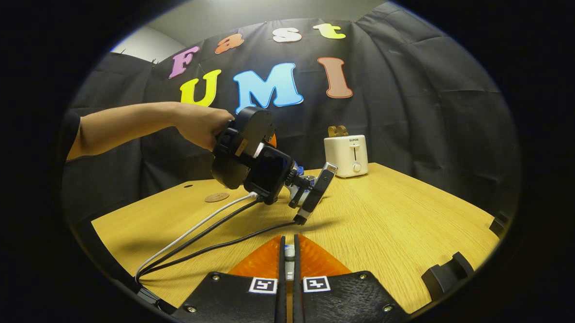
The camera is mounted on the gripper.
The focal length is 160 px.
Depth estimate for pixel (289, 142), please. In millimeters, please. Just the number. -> 743
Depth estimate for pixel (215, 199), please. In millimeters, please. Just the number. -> 467
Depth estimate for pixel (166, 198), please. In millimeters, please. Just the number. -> 527
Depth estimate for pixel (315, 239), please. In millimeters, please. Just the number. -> 213
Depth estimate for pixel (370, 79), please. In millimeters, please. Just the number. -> 658
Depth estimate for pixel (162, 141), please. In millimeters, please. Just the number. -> 735
